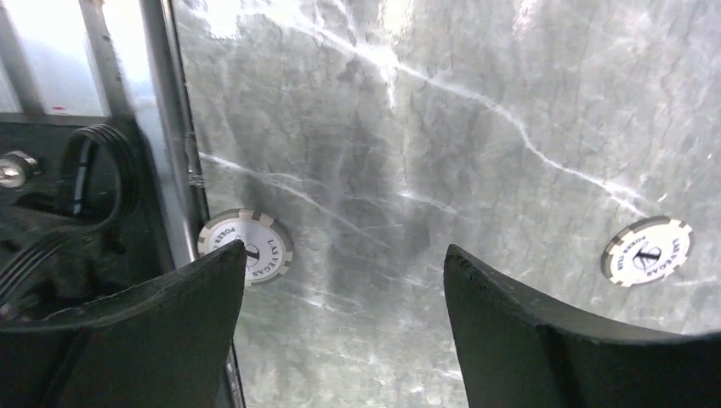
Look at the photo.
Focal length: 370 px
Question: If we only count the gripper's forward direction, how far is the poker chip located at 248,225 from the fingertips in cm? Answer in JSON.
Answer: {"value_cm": 1.0}

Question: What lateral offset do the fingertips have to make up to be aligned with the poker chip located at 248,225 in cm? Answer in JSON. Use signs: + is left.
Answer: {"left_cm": 4.1}

